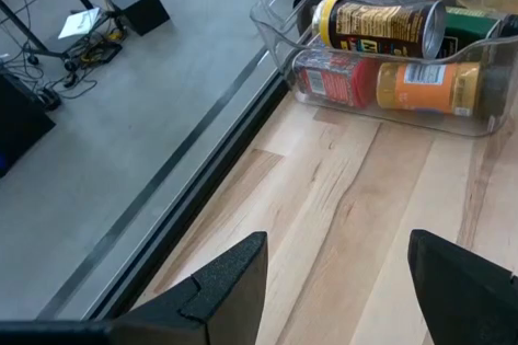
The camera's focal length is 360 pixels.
How far to go forward till I'm level with the brown-labelled can at [399, 31]? (Unit: mm)
232 mm
Please say if the brown-labelled can at [399, 31] is on the left or right of the tool.
Right
